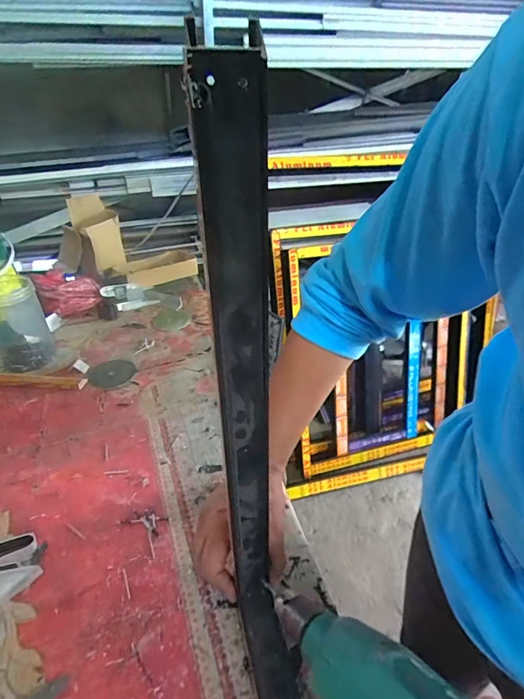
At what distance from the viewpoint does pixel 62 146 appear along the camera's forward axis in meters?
1.52

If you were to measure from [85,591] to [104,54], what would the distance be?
1341mm

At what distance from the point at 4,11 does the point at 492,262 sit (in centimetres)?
132.2

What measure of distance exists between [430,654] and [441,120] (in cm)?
62.4

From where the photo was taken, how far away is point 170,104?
2.06 m

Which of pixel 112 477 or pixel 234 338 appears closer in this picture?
pixel 234 338

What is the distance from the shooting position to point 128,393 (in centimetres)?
73.3

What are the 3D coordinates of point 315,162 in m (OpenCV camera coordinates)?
(0.168, -0.587, 1.276)

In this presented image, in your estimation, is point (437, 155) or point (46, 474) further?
point (46, 474)

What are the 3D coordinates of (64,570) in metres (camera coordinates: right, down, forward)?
(-0.231, 0.258, 0.474)

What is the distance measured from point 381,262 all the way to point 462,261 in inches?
2.54

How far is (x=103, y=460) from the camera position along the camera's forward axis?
607 mm

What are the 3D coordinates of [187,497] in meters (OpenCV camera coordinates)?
(-0.102, 0.202, 0.556)

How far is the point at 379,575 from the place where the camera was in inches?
47.55

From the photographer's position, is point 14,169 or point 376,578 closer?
point 376,578

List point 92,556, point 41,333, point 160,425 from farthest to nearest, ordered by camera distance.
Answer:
point 41,333, point 160,425, point 92,556

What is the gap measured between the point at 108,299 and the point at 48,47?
0.70m

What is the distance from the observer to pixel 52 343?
2.768 feet

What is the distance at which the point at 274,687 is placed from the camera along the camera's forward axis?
372 millimetres

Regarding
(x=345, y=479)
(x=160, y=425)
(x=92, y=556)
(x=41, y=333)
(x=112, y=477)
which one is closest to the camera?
(x=92, y=556)

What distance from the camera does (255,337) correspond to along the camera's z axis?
0.904ft

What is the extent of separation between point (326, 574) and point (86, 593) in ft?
3.13

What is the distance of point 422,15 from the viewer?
135.1 cm
